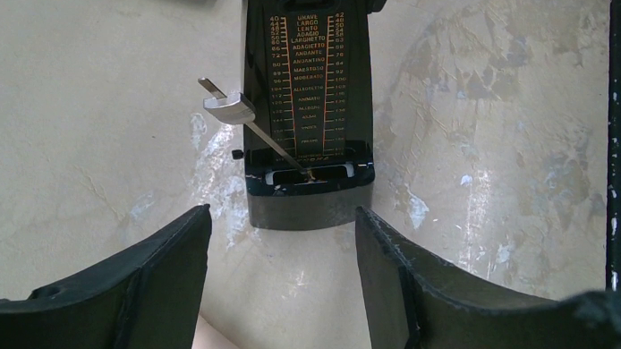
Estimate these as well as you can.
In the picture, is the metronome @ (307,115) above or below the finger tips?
Above
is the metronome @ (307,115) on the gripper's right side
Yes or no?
Yes
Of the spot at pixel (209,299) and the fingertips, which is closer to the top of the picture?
The fingertips
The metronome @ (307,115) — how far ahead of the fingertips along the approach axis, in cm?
5.2
